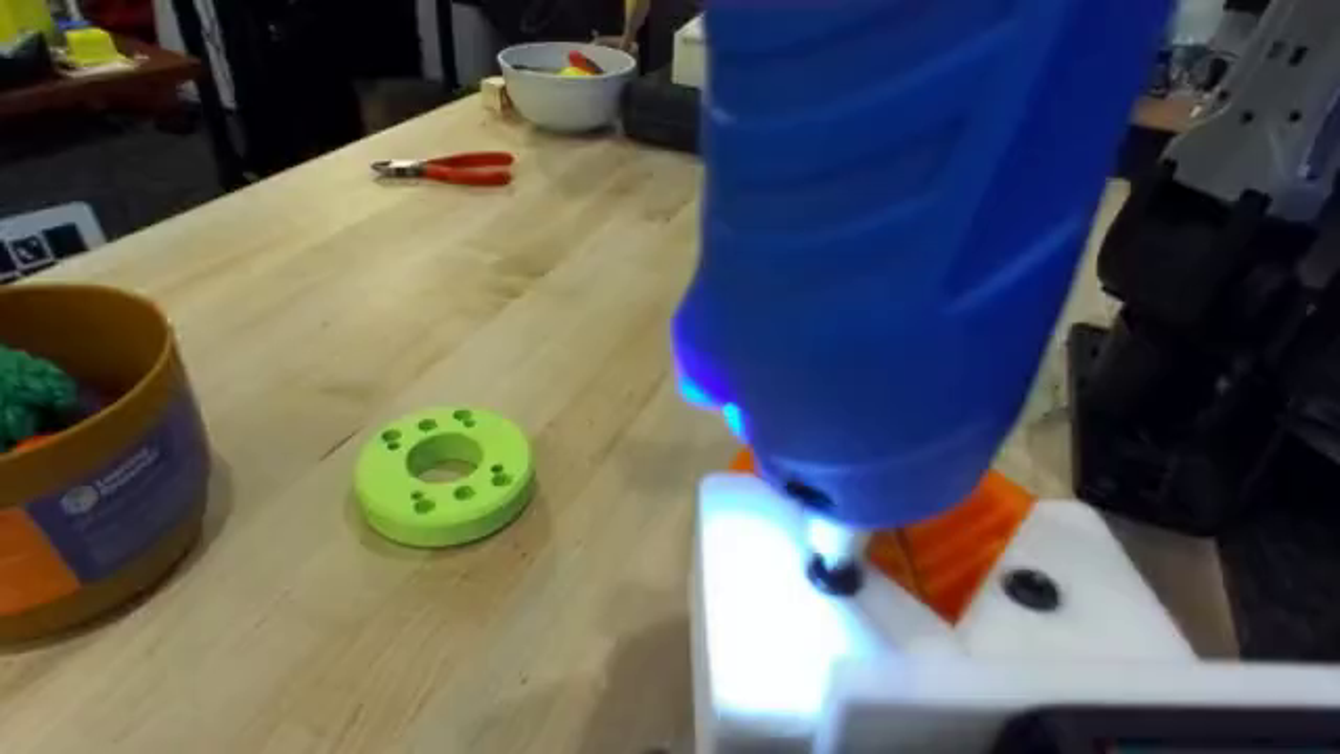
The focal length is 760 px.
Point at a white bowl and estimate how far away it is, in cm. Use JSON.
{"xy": [566, 103], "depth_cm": 81.2}
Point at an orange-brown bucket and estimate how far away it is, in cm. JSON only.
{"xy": [105, 489], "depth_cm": 29.0}
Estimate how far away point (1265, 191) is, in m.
0.352
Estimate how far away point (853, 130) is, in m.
0.096
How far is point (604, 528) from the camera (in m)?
0.382
